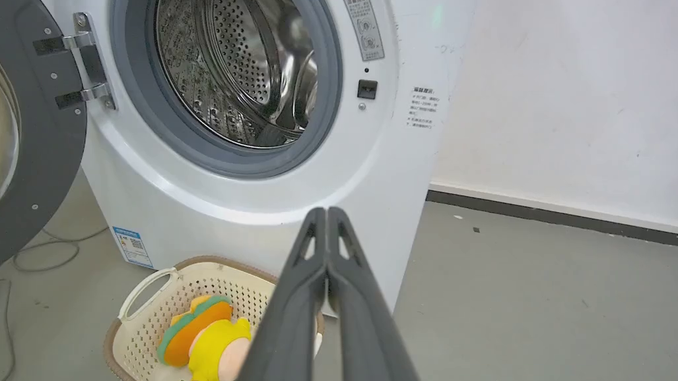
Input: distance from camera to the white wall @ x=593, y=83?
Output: approx. 77.8 cm
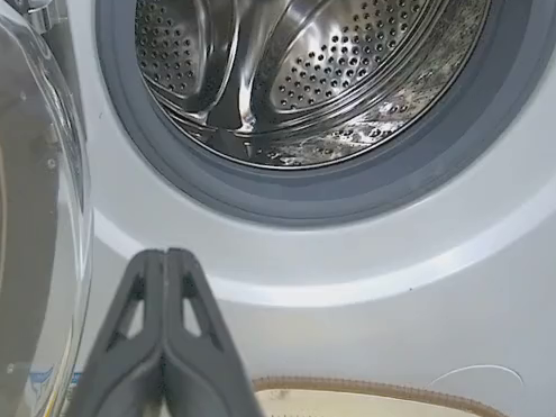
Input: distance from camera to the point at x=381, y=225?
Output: approx. 52.5 cm
